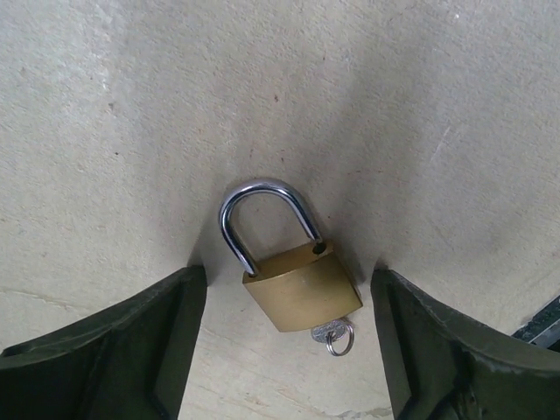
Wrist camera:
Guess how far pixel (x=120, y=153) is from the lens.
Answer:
123 millimeters.
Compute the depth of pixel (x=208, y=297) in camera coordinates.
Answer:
It's roughly 162 millimeters from the lens.
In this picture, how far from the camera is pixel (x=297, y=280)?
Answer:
Roughly 136 millimeters.
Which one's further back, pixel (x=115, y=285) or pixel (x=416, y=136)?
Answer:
The more distant is pixel (x=115, y=285).
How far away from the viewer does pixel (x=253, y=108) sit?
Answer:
The camera is 112 millimeters from pixel (x=253, y=108).
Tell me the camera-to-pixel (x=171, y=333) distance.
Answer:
The depth is 109 millimeters.
